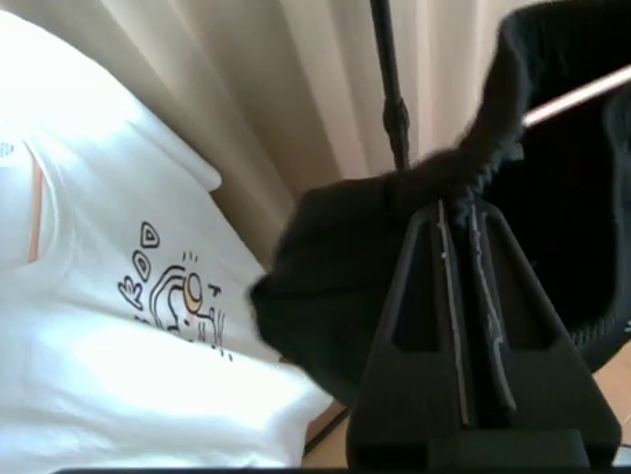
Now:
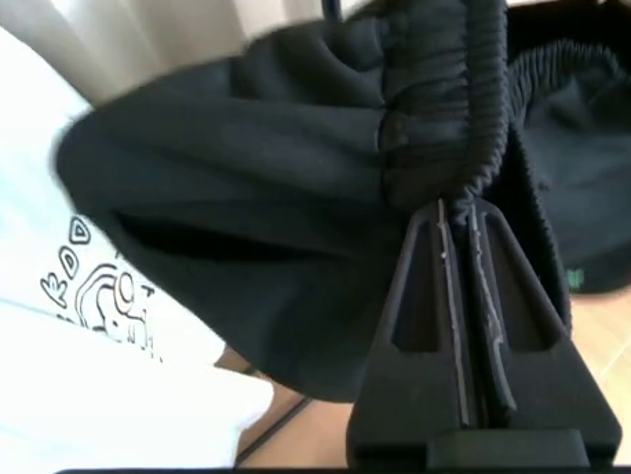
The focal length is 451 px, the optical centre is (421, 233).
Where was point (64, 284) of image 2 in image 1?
[138, 287]
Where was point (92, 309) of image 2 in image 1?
[165, 309]
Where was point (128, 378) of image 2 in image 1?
[202, 376]
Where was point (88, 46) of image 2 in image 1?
[147, 55]
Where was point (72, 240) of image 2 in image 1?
[143, 244]
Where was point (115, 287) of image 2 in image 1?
[184, 287]
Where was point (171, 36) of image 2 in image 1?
[222, 39]
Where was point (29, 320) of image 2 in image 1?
[110, 323]
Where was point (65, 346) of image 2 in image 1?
[143, 347]
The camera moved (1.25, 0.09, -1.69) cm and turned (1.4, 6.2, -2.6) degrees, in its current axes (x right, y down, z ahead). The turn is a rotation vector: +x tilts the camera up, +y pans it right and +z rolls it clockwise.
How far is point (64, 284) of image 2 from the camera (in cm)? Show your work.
Match in image 1: (138, 287)
Lens distortion: small
Corrected for the turn = (138, 287) rotated by (-1.4, -6.2, 2.6) degrees = (61, 288)
Parallax in y = 288 - 284 = 4 px, too small to triangulate
Depth ≈ 45.1 cm
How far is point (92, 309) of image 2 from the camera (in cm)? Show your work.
Match in image 1: (165, 309)
Lens distortion: small
Corrected for the turn = (165, 309) rotated by (-1.4, -6.2, 2.6) degrees = (91, 313)
Parallax in y = 313 - 309 = 4 px, too small to triangulate
Depth ≈ 49.8 cm
